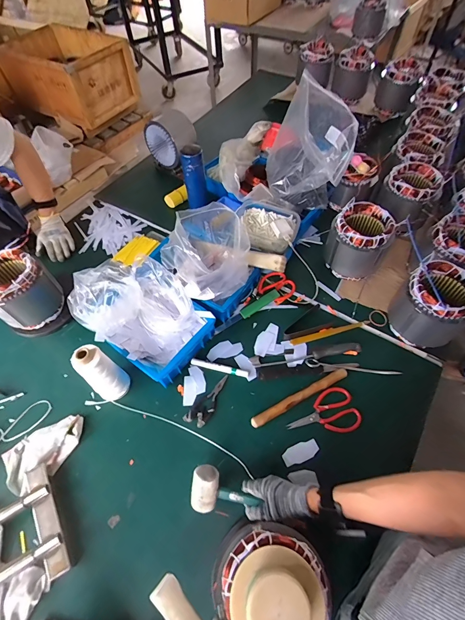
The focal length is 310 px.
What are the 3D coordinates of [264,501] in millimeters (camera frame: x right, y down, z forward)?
(57, 336, 550)

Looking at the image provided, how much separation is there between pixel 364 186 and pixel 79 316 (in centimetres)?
85.4

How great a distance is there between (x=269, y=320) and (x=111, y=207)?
68.4 centimetres

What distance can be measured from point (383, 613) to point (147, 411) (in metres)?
0.529

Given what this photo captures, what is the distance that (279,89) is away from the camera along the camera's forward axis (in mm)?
1355

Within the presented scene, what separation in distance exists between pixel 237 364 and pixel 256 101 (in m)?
1.298

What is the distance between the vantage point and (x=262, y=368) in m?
0.750

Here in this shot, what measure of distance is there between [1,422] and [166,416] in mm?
371

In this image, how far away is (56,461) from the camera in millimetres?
652

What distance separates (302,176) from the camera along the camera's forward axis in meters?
0.844

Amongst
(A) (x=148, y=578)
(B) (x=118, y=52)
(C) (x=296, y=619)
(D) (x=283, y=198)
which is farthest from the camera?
(B) (x=118, y=52)

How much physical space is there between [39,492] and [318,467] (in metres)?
0.542

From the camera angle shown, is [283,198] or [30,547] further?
[283,198]

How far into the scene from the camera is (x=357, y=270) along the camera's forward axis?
0.852 meters

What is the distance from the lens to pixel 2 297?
0.706 m

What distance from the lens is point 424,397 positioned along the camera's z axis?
70.4 centimetres

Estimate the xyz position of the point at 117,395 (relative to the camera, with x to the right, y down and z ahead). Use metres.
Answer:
(-0.262, 0.196, 0.715)

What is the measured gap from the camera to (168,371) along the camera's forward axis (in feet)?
2.308

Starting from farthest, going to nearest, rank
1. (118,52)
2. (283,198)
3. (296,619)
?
(118,52)
(283,198)
(296,619)

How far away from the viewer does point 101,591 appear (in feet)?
1.771

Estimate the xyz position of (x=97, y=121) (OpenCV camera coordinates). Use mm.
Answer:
(-1020, -1428, 2373)

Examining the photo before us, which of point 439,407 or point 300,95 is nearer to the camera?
point 300,95

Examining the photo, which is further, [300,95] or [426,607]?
[300,95]
